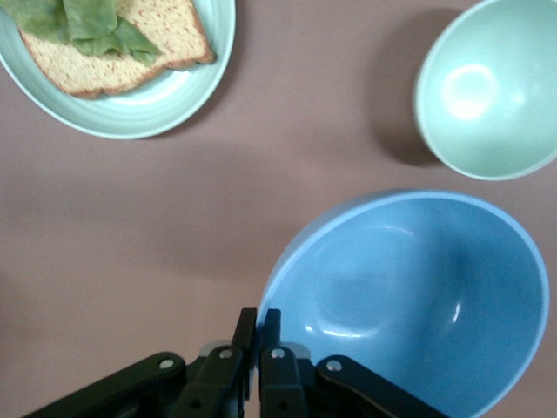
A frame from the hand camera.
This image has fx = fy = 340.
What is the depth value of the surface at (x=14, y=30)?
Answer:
27.7cm
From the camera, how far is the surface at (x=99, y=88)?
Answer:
28.2cm
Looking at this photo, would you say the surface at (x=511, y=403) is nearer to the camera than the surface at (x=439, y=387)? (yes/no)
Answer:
no
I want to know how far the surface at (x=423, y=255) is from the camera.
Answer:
19.4cm
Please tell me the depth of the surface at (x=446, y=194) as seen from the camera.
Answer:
14.0cm
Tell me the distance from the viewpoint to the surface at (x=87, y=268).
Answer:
35.5cm
